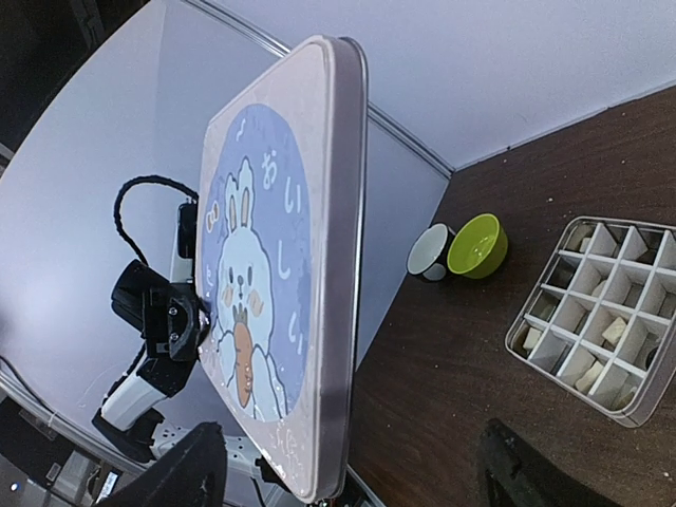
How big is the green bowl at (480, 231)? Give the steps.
Physical size ~ 10.7 cm
Opposite edges: (461, 275), (498, 220)
Size in pixels = sqrt((498 - 461)**2 + (275 - 220)**2) = 66 px
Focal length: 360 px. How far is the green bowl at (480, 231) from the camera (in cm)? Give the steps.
Depth = focal length * physical size / size in pixels = 360 * 10.7 / 66 = 58.4 cm
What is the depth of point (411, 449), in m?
0.465
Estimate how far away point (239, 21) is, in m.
0.765
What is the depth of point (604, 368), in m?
0.245
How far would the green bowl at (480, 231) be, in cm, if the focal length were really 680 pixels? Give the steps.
Depth = focal length * physical size / size in pixels = 680 * 10.7 / 66 = 110.2 cm
